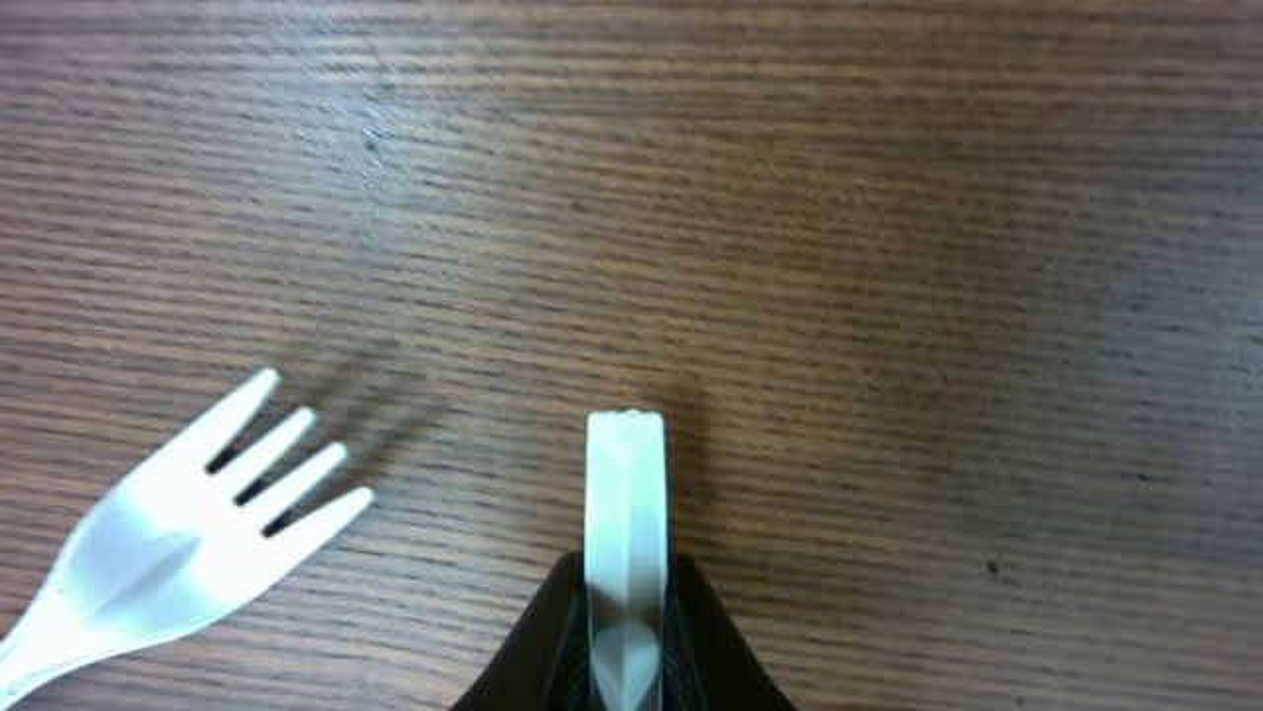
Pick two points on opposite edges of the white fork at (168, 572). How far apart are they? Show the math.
True size ~ 2.6 cm
Edges: (106, 494), (209, 624)
Size in pixels = sqrt((209 - 106)**2 + (624 - 494)**2) = 166 px
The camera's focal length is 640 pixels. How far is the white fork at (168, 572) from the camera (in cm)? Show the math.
Distance = focal length * true size / size in pixels = 640 * 2.6 / 166 = 10.0 cm
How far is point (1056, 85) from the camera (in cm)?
8.2
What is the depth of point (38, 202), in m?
0.094
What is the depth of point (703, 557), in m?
0.100
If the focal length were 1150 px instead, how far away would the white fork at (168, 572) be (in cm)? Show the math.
Distance = focal length * true size / size in pixels = 1150 * 2.6 / 166 = 18.0 cm
